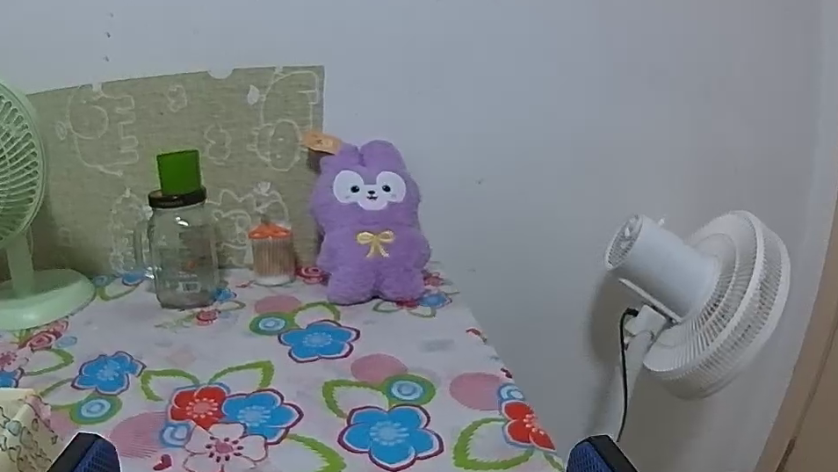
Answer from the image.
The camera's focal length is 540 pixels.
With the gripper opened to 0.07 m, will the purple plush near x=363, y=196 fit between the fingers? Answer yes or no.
No
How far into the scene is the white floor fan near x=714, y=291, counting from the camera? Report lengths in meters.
0.61 m
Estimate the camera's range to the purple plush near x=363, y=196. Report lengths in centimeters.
66 cm
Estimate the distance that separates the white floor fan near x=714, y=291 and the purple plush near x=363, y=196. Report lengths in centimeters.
50 cm
